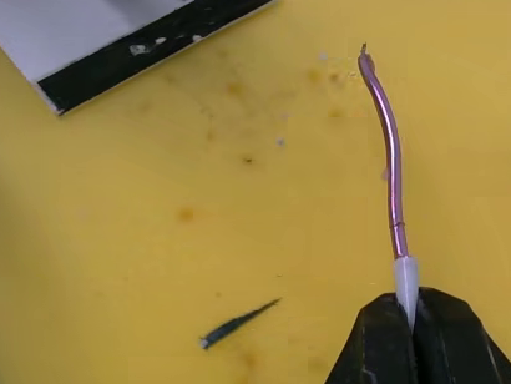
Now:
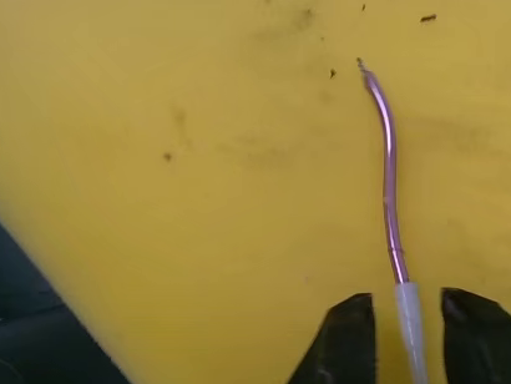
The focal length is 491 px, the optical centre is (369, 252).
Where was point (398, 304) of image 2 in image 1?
moved
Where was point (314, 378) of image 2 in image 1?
on the gripper
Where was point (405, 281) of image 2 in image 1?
moved
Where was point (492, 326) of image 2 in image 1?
on the gripper
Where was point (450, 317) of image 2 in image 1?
on the gripper
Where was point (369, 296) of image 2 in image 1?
on the gripper
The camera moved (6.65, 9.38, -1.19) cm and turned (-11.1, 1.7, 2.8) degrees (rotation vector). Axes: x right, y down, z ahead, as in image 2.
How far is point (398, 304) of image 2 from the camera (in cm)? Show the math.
In image 1: it moved, so can't triangulate
Depth ≈ 11.2 cm
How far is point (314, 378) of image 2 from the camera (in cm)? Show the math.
In image 1: it moves with the camera, so can't triangulate
Depth ≈ 7.2 cm
